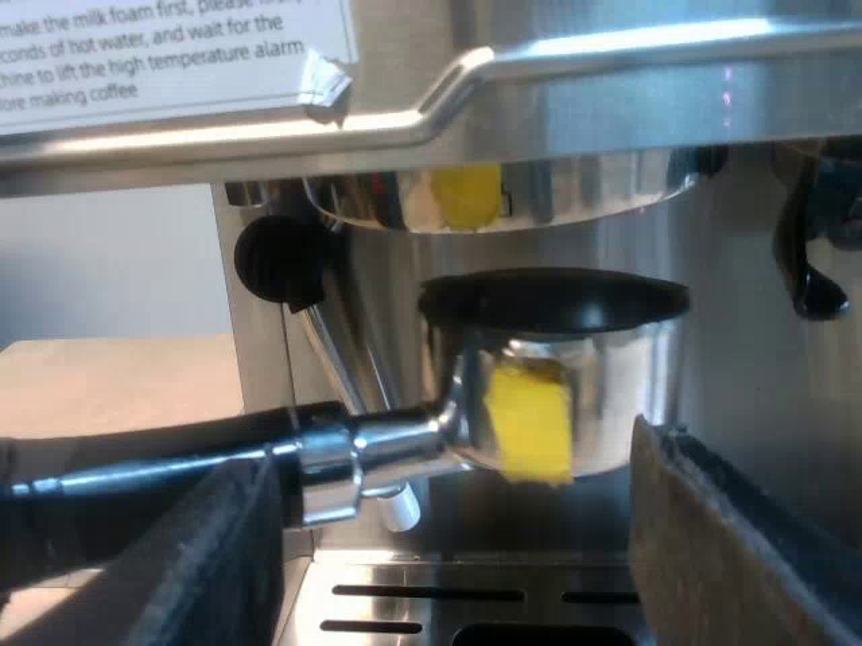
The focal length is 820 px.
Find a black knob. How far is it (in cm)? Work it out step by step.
Location: (278, 264)
Opposite edges: (236, 245), (324, 272)
Span in pixels = sqrt((324 - 236)^2 + (272 - 245)^2) = 92 px
Physical span ≈ 2.7 cm
Depth = focal length * physical span / span in pixels = 820 * 2.7 / 92 = 24.1 cm
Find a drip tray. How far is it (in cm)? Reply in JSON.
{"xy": [404, 594], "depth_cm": 28.9}
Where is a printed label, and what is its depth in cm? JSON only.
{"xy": [162, 54], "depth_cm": 12.9}
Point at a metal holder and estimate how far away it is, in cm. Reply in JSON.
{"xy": [565, 389], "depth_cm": 18.1}
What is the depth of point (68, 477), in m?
0.17
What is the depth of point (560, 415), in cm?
18.3
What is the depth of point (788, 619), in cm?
7.9
